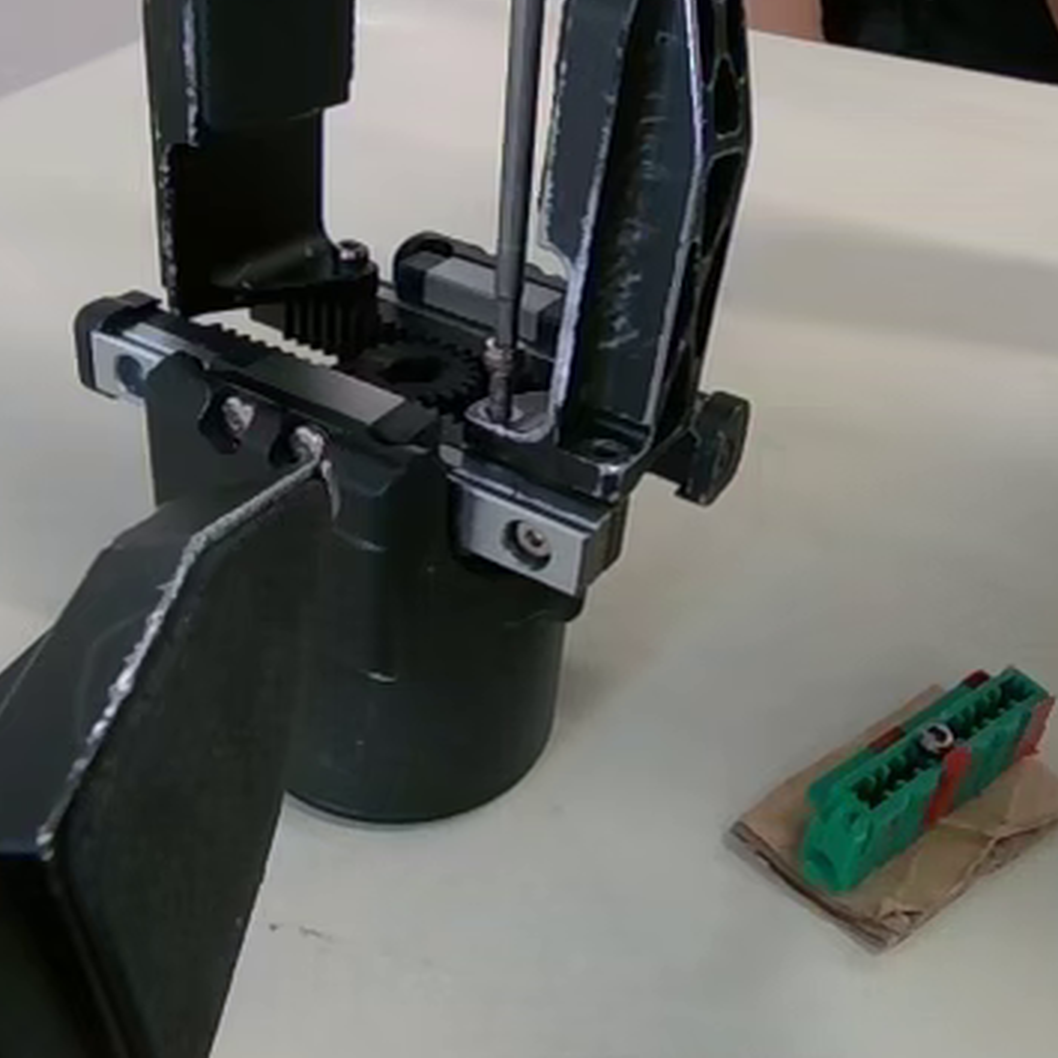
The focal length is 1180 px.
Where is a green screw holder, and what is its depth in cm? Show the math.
Location: (871, 805)
Edge pixels: (888, 733), (947, 812)
Size in pixels = √((947 − 888)² + (812 − 733)²) = 99 px
Physical size ≈ 1.5 cm
Depth = focal length × physical size ÷ size in pixels = 1180 × 1.5 ÷ 99 = 17.9 cm
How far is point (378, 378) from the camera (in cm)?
15.1
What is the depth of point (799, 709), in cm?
19.8
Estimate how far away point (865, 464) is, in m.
0.27
